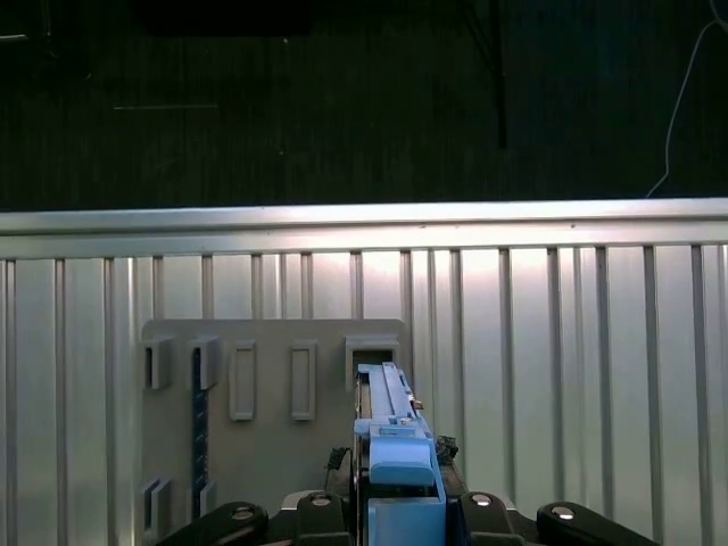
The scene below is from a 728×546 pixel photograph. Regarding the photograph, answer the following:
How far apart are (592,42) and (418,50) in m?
0.476

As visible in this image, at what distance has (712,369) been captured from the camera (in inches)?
14.26

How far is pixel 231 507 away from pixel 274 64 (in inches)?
49.44

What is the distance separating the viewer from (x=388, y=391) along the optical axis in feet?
0.666

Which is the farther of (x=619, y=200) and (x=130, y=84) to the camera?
(x=130, y=84)

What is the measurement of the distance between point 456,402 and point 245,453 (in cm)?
17.0

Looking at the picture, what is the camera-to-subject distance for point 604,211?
1.190 feet

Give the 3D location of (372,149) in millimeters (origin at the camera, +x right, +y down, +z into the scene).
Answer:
(26, -339, 1180)

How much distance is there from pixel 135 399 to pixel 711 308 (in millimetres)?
469

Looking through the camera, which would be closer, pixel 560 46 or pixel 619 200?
pixel 619 200

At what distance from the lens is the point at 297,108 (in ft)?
3.868

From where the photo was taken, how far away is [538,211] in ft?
1.188

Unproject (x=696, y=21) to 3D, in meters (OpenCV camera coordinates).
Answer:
(0.914, -0.706, 1.222)

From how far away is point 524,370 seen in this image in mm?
361

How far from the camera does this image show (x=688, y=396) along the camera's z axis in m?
0.362

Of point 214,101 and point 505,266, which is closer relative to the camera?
point 505,266

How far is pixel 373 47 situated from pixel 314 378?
1.089 meters

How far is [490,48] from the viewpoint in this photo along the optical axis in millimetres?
1128

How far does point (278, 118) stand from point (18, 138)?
2.248 feet

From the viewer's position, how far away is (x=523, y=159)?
1.189 m

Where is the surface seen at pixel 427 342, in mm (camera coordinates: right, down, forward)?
(52, 51, 360)
